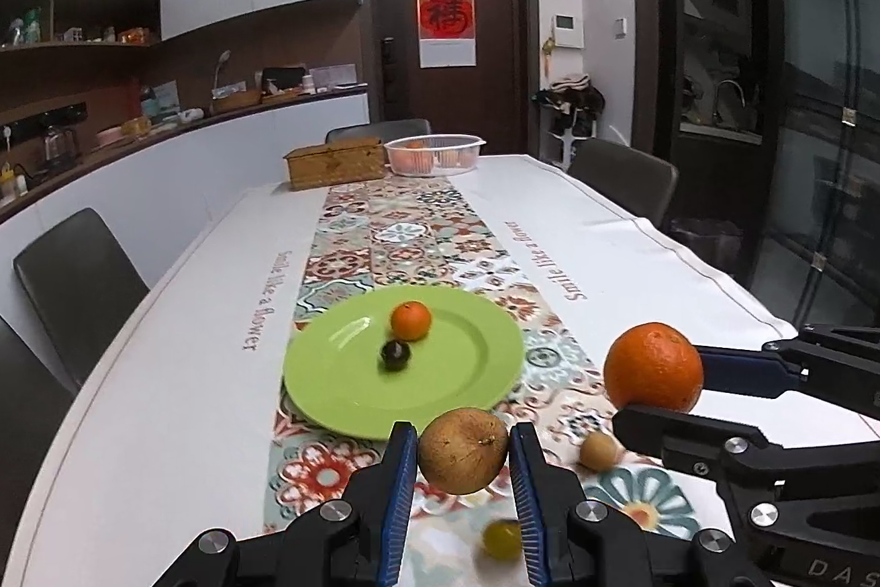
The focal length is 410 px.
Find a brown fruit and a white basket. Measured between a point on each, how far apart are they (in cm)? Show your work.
Brown fruit: at (465, 443), depth ≈ 11.2 cm
White basket: at (439, 152), depth ≈ 96.0 cm
Gap in the image plane ≈ 47.2 cm
Depth gap = 96.0 - 11.2 = 84.8 cm
Distance = √(gap in the image plane² + depth gap²) = √(47.2² + 84.8²) = 97.1 cm
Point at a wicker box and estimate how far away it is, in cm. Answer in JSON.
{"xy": [341, 162], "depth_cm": 96.9}
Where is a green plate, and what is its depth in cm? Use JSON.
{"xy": [468, 361], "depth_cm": 37.8}
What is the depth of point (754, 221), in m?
1.234
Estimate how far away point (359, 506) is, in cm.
8.4
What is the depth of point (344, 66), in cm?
177.2
